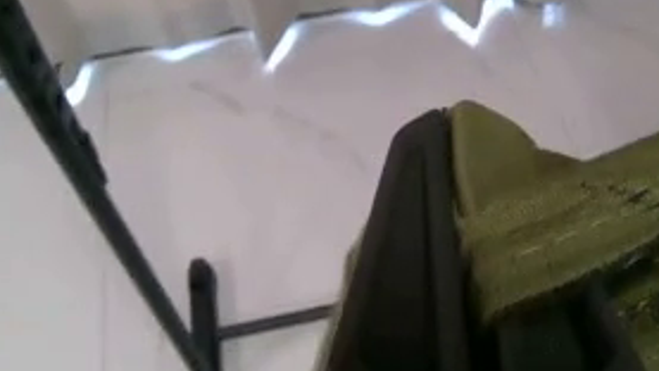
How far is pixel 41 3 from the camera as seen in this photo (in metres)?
1.38

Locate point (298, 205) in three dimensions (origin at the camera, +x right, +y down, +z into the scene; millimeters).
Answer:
(-45, 32, 1281)

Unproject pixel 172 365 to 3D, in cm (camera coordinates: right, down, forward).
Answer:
(-21.9, 25.5, 112.5)

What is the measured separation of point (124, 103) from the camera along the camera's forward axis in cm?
147.5

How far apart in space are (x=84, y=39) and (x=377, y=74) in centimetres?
56.4

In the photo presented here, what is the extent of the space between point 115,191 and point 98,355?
30.6 centimetres

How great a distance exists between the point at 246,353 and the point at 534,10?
89.1 cm

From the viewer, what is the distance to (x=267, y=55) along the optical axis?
149.5 centimetres

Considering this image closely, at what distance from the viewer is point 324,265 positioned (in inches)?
47.33

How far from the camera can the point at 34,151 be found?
55.98 inches

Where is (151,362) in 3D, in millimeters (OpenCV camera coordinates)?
(-250, 253, 1132)

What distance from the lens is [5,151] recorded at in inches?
56.35

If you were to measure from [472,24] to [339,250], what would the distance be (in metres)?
0.57

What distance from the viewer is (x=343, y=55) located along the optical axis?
1494mm

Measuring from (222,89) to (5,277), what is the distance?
1.633ft

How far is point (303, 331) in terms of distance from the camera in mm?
1136

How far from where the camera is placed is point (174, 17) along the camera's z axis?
4.880 ft

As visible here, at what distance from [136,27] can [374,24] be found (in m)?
0.46
